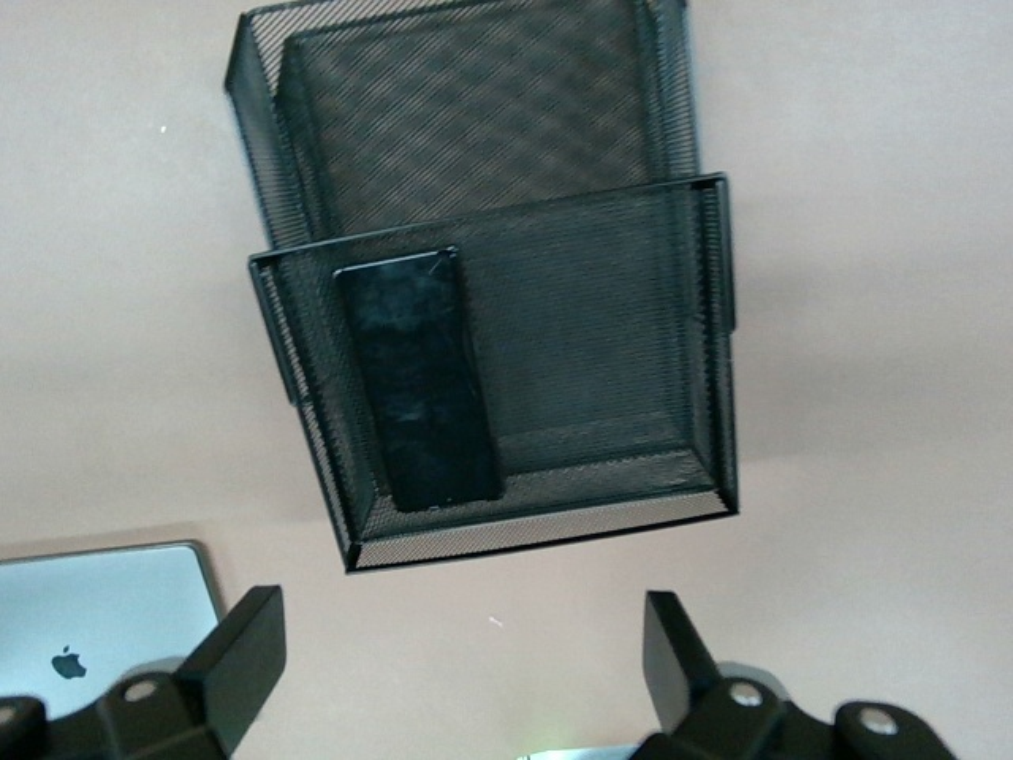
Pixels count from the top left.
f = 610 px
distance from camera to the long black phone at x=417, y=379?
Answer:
I'd estimate 35.4 cm.
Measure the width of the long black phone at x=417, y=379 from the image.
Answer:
The long black phone at x=417, y=379: about 6.5 cm.
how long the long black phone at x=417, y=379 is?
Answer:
15.1 cm.
